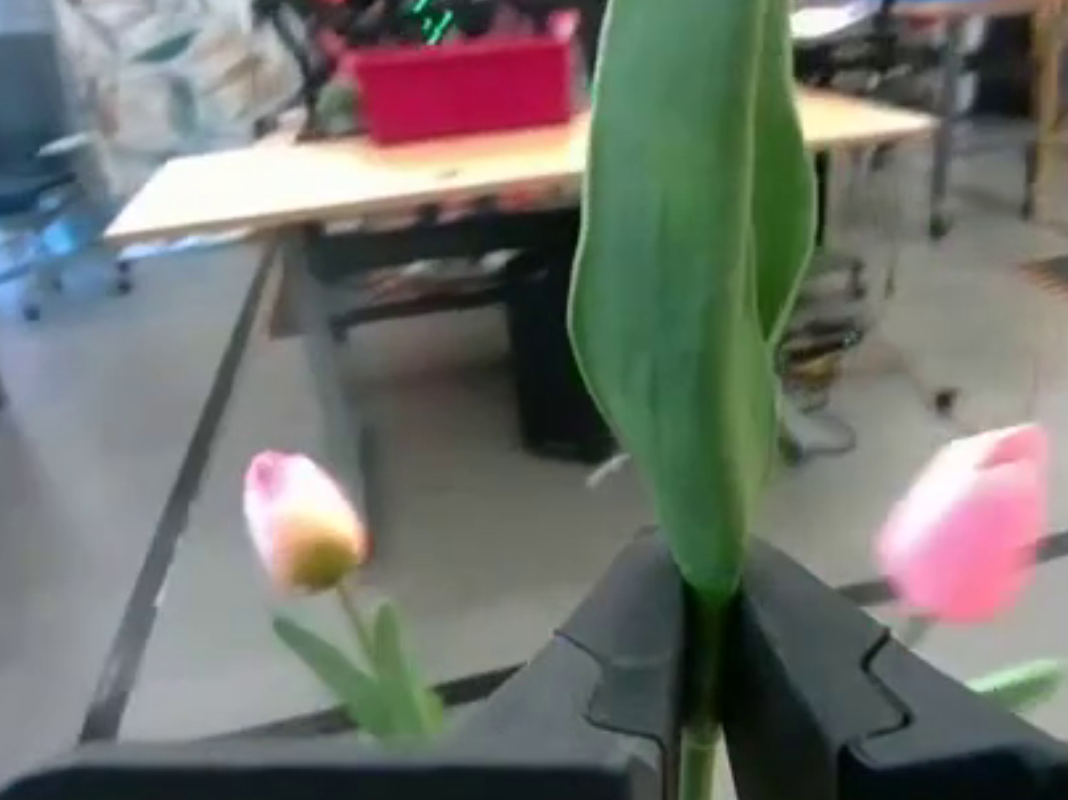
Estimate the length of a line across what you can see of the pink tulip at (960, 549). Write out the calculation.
Physical size ≈ 4.2 cm
Endpoints: (958, 621), (965, 439)
Apparent size = √((965 − 958)² + (621 − 439)²) = 182 px
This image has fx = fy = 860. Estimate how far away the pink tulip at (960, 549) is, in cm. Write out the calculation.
Distance from the camera = focal length × physical size / apparent size = 860 × 4.2 / 182 = 19.8 cm
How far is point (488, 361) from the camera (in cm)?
301.7
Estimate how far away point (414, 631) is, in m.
1.84
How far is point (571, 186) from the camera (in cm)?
179.6
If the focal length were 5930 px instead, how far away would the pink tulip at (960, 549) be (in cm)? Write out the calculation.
Distance from the camera = focal length × physical size / apparent size = 5930 × 4.2 / 182 = 136.8 cm
